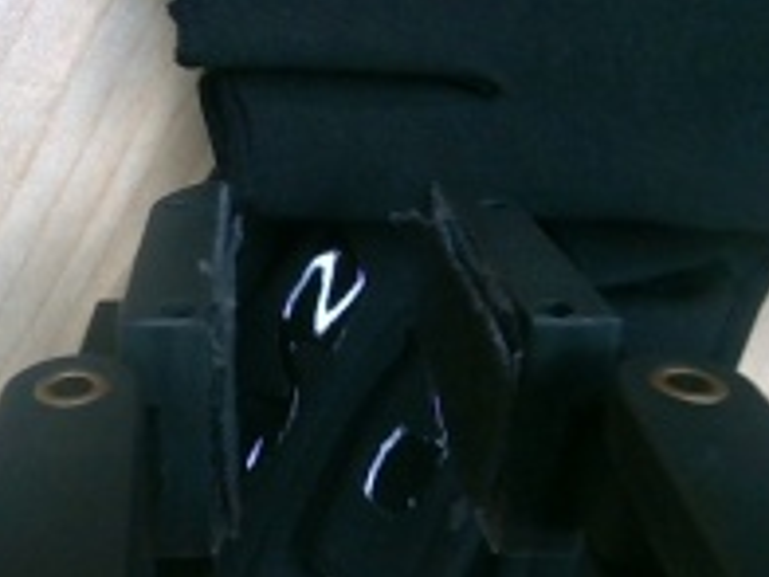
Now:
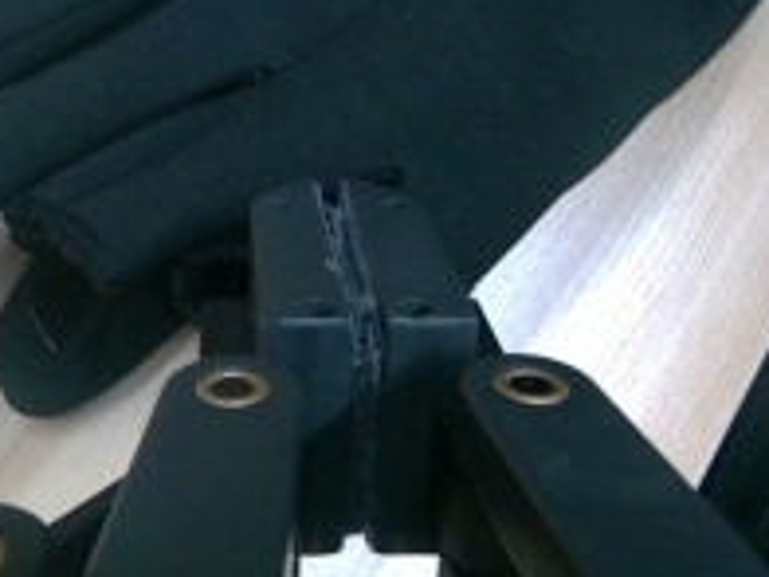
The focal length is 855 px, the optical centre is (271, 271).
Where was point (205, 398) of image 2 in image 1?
on the gripper
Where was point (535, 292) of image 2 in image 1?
hidden
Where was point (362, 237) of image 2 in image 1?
on the gripper
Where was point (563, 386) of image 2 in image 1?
on the gripper
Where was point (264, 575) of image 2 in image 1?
on the gripper
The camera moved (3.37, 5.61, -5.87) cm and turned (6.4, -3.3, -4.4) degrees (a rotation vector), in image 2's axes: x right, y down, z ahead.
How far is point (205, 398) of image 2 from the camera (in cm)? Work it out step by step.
Same point in image 1: it moves with the camera, so can't triangulate
Depth ≈ 7.7 cm
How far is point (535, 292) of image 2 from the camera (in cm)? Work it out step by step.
Same point in image 1: hidden, so can't triangulate
Depth ≈ 21.0 cm
